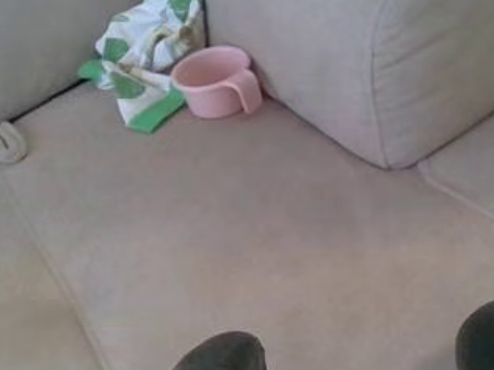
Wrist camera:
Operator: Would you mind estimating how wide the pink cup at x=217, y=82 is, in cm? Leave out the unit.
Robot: 6.4
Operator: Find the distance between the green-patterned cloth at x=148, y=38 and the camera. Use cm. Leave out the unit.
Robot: 68.0
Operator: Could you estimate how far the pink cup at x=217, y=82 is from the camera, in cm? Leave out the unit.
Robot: 58.1
